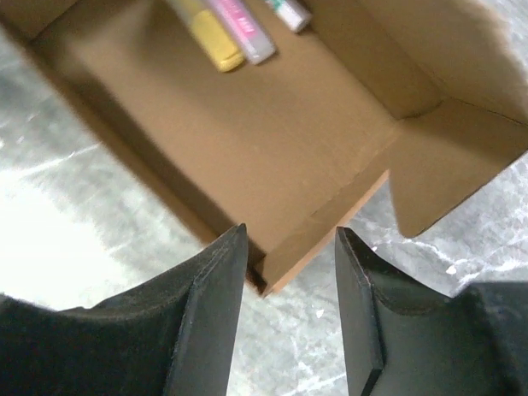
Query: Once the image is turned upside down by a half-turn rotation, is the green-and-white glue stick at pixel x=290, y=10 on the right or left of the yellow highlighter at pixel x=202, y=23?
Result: Left.
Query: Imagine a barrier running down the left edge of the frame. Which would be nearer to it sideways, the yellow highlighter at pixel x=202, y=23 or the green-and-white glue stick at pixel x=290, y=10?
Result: The yellow highlighter.
